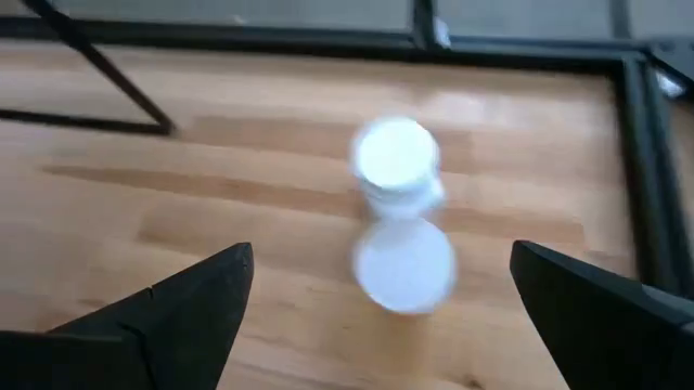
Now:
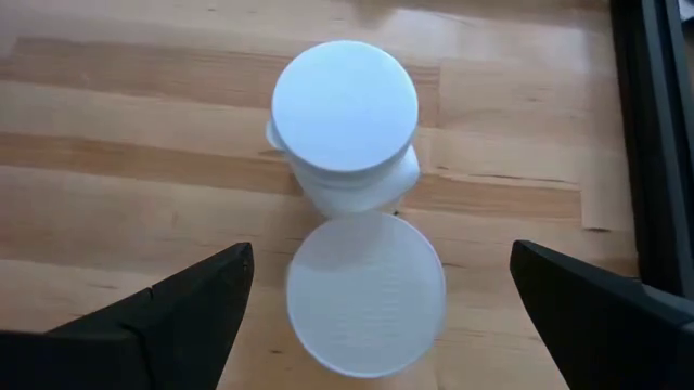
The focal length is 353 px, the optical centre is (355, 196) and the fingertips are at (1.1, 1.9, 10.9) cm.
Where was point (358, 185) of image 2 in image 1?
[401, 200]
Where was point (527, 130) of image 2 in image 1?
[539, 177]
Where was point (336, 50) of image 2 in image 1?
[389, 121]
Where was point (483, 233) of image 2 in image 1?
[502, 251]
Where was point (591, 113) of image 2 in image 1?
[593, 164]
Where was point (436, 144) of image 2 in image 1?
[468, 187]
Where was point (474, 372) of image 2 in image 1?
[494, 356]
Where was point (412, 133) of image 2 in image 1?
[434, 168]
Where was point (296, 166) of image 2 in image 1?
[364, 187]
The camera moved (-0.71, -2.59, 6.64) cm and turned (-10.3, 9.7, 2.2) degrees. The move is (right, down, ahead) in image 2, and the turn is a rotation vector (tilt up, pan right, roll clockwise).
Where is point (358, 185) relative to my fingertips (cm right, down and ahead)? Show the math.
In image 1: (401, 200)
Lens distortion: small
Corrected for the turn = (401, 200) rotated by (10.3, -9.7, -2.2) degrees = (340, 135)
Shift in y = 135 - 185 = -50 px
Pixels from centre = 135 - 196 = -61 px
Depth = (focal length × move down - pixels from centre × move ahead) / shift = (353 × (-2.59) - (-61) × 6.64) / (-50) = (-914.27 - (-405.04)) / (-50) = -509.23 / (-50) = 10.2 cm
Right of the camera = (x - centre x) × depth / focal length = (358 - 355) × 10.2 / 353 = 0.1 cm
Down from the camera = (y - centre y) × depth / focal length = (185 - 196) × 10.2 / 353 = -0.3 cm
Offset = (right, down, depth) - fingertips = (0.1, -0.3, 10.2) - (1.1, 1.9, 10.9) = (-1.0, -2.2, -0.7) cm
Between the fingers? no
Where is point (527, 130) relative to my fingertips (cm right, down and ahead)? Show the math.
In image 1: (539, 177)
Lens distortion: small
Corrected for the turn = (539, 177) rotated by (10.3, -9.7, -2.2) degrees = (470, 110)
Shift in x = 470 - 527 = -57 px
Pixels from centre = 470 - 355 = 115 px
Depth = (focal length × move right - pixels from centre × move ahead) / shift = (353 × (-0.71) - 115 × 6.64) / (-57) = (-250.63 - 763.6) / (-57) = -1014.23 / (-57) = 17.8 cm
Right of the camera = (x - centre x) × depth / focal length = (527 - 355) × 17.8 / 353 = 8.7 cm
Down from the camera = (y - centre y) × depth / focal length = (130 - 196) × 17.8 / 353 = -3.3 cm
Offset = (right, down, depth) - fingertips = (8.7, -3.3, 17.8) - (1.1, 1.9, 10.9) = (7.6, -5.2, 6.9) cm
Between the fingers? no
